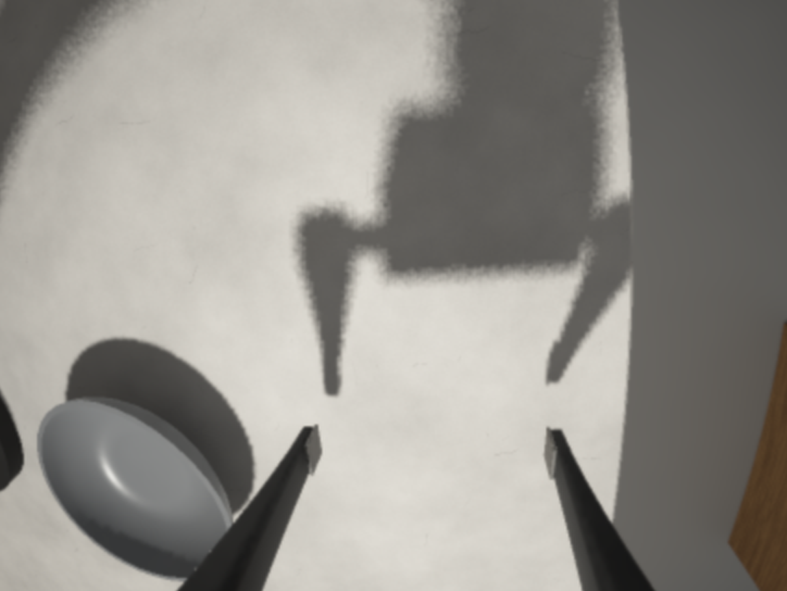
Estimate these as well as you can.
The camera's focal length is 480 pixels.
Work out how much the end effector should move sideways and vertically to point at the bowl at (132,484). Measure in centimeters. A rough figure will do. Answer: Jog 16 centimeters left and 5 centimeters down.
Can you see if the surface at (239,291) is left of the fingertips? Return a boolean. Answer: true
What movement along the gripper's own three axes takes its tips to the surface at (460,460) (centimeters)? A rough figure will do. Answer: About 1 centimeter right, 3 centimeters down and 3 centimeters forward.
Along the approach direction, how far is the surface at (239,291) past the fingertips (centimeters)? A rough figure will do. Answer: 2 centimeters ahead.
